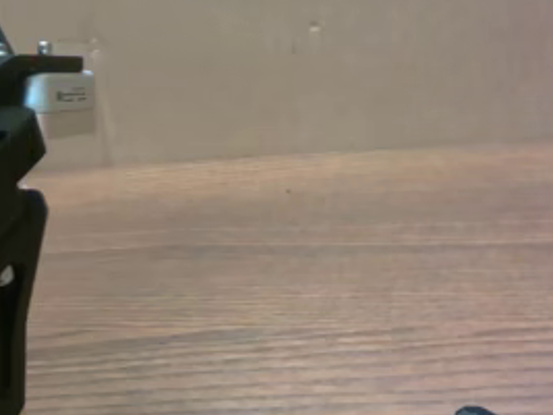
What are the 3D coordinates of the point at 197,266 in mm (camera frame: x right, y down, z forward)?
(-57, 42, 478)

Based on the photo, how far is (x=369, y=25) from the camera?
58.6cm

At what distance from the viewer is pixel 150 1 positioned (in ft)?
1.873

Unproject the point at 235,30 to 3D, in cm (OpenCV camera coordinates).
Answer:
(-3.7, -15.3, 58.5)

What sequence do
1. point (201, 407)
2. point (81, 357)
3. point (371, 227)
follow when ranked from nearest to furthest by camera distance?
point (201, 407) < point (81, 357) < point (371, 227)

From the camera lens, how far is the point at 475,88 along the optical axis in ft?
2.017

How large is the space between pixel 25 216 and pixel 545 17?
20.21 inches

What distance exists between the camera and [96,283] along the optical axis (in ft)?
1.515

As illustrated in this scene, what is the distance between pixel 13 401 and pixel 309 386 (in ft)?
0.643

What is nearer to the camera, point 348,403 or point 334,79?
point 348,403

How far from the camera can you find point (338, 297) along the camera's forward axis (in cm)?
44.2

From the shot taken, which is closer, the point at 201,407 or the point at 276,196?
the point at 201,407

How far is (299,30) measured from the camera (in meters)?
0.587

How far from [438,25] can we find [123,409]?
0.406 m

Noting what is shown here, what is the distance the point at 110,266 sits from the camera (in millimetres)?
481

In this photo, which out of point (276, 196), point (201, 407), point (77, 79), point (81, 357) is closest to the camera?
point (77, 79)

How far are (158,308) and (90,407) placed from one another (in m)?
0.093

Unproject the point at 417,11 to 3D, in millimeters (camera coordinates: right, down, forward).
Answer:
(110, -160, 582)

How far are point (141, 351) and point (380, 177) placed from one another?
276mm

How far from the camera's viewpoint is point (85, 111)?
0.247 metres

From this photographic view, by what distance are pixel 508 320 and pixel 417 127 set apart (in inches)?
9.91

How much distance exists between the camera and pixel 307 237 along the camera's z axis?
50.8 cm
